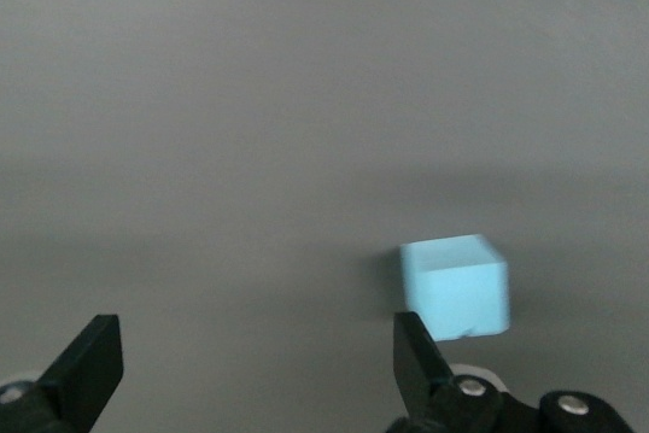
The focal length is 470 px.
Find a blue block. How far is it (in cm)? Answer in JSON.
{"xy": [455, 276], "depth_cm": 35.5}
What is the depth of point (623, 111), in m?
0.380
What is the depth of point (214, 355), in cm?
43.4
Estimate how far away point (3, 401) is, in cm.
10.2
